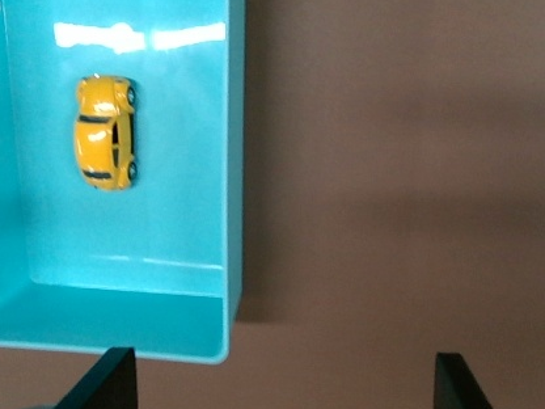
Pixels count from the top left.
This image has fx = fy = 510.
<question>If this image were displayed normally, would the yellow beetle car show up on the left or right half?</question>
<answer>Left</answer>
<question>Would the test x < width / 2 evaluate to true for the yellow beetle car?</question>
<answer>Yes</answer>
